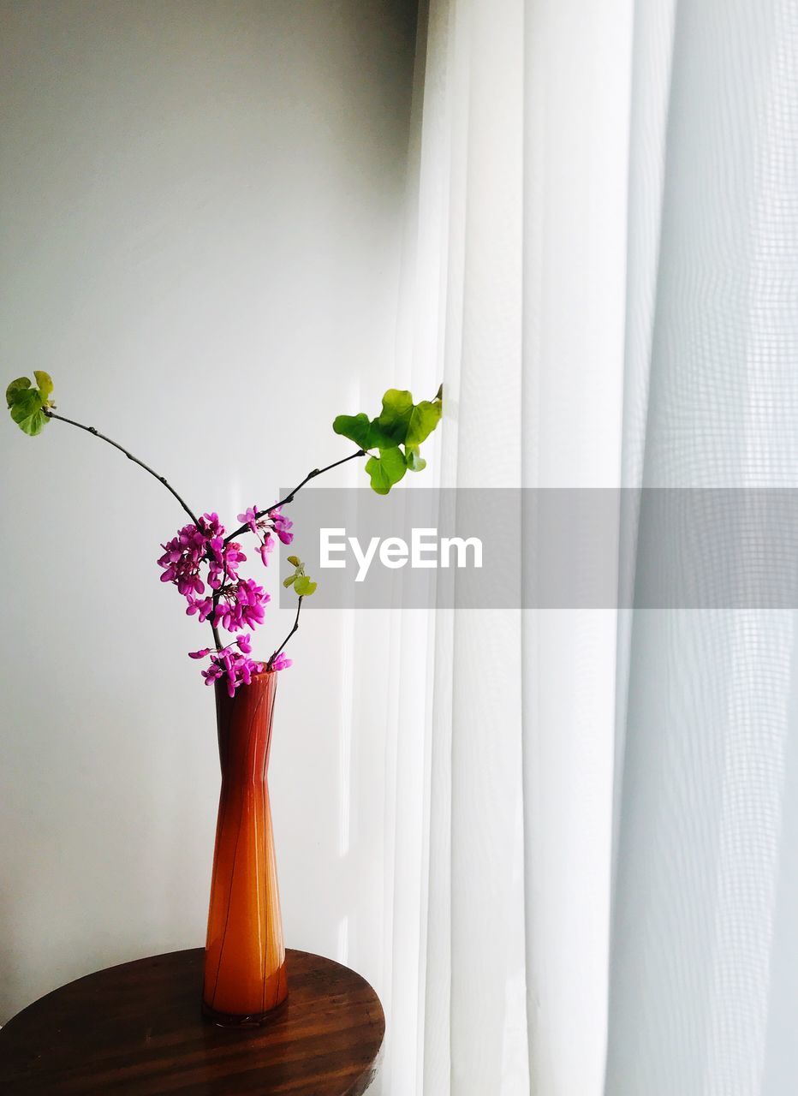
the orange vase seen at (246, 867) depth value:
89.9 cm
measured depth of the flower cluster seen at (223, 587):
90.7 cm
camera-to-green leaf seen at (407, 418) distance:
90.7 cm
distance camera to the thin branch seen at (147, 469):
92.0 cm
